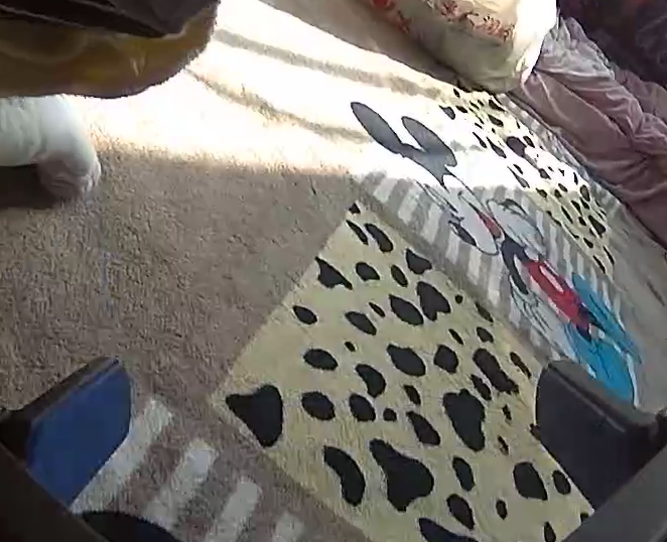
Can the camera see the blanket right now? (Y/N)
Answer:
Y
